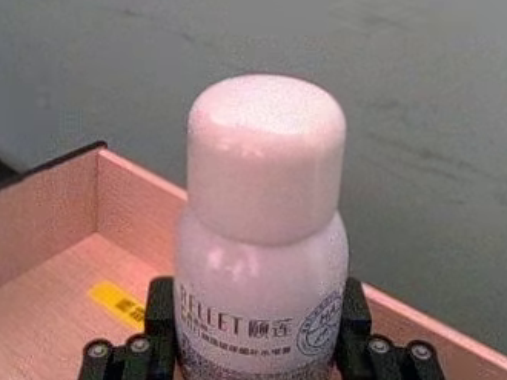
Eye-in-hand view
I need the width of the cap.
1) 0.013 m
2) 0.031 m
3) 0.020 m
2
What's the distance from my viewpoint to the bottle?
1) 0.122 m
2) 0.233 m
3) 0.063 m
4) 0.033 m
1
